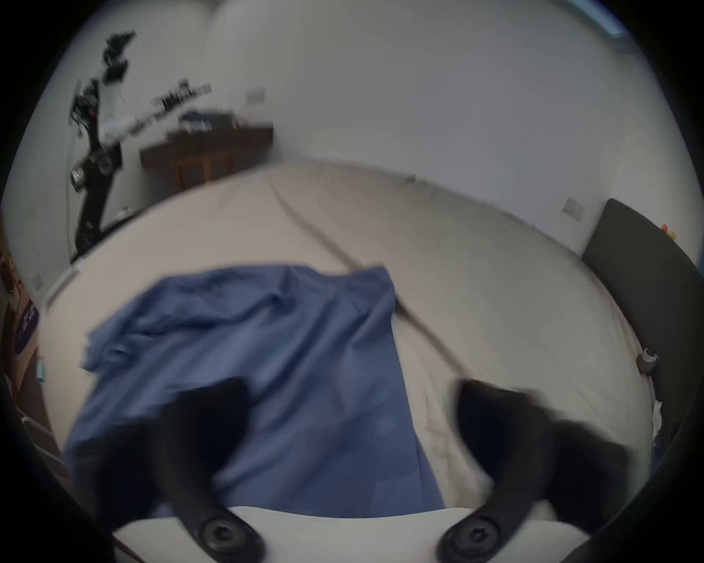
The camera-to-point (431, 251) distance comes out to 16.0 inches.
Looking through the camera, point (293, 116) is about 39.6 inches away.
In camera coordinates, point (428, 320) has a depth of 10.2 inches.
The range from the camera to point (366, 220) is 18.9 inches.
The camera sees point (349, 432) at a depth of 5.1 inches.
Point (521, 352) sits 9.1 inches from the camera.
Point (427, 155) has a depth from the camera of 37.7 inches.
